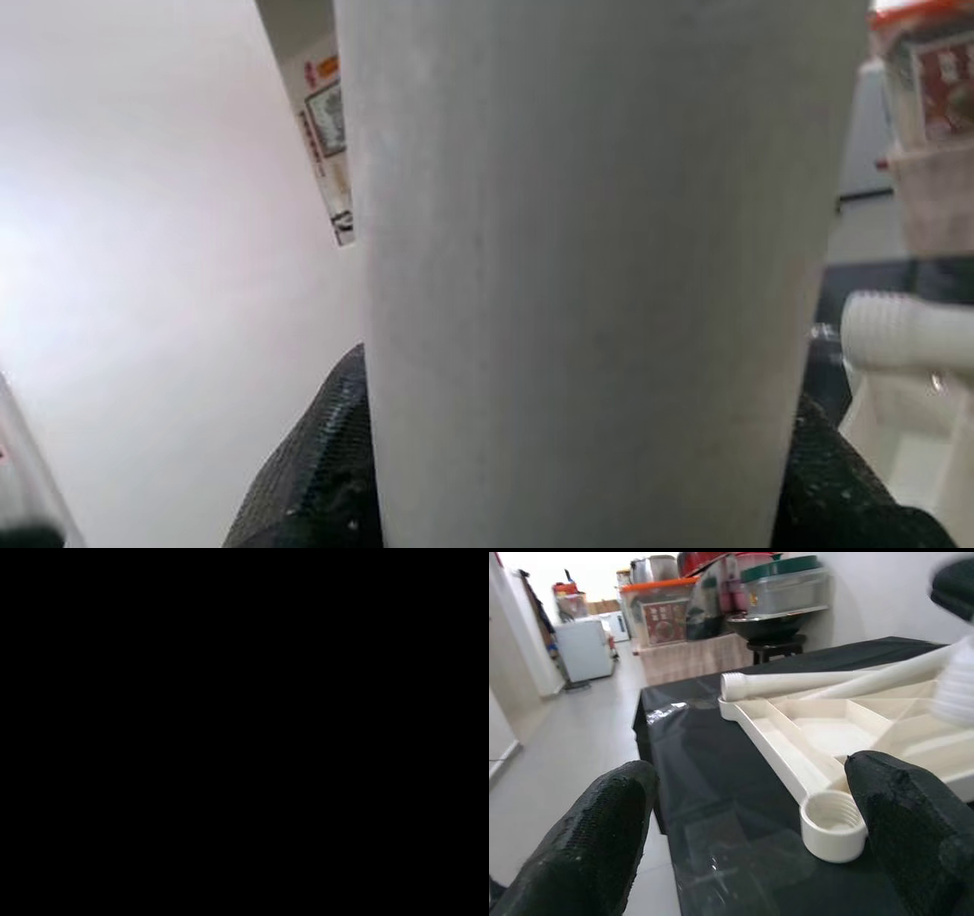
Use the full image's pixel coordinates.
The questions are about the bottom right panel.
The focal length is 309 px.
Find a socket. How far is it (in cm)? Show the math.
Position in the image: (832, 824)
Edges: (820, 792), (844, 862)
Apparent size = √((844 - 820)² + (862 - 792)²) = 74 px
Actual size ≈ 6.2 cm
Distance from the camera = focal length × actual size / apparent size = 309 × 6.2 / 74 = 25.9 cm
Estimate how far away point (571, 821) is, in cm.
6.5
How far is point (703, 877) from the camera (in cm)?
26.4
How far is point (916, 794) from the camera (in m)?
0.070
